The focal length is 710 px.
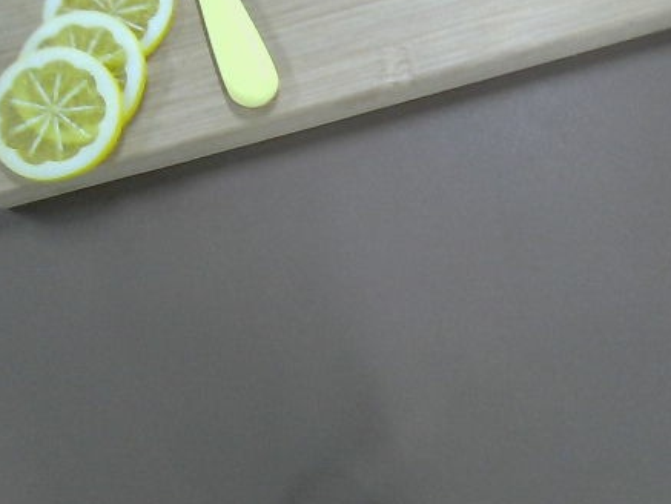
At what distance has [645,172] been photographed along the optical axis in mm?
298

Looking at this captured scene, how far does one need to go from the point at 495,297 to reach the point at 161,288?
0.14m

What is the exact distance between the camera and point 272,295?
11.99 inches

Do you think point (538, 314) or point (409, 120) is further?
point (409, 120)

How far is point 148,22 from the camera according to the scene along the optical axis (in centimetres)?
31.9

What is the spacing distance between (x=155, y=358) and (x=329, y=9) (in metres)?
0.17

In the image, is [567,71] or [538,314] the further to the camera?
[567,71]

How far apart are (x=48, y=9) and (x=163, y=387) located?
0.17 m

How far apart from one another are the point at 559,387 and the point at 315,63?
0.560ft

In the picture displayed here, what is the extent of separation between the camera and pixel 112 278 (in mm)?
315

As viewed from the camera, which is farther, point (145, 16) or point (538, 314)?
point (145, 16)

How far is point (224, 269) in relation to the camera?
310 millimetres

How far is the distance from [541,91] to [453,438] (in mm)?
156

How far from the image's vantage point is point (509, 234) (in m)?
0.30

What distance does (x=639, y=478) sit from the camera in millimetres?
268

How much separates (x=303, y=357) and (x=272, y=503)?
0.06m

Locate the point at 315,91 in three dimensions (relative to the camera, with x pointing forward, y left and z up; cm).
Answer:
(30.7, 0.8, 6.8)

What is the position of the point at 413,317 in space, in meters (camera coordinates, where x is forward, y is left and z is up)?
(0.295, -0.033, -0.027)

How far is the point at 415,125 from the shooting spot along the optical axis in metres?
0.32

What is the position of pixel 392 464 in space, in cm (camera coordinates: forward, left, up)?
(28.1, -2.3, -8.6)

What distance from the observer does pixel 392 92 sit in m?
0.31
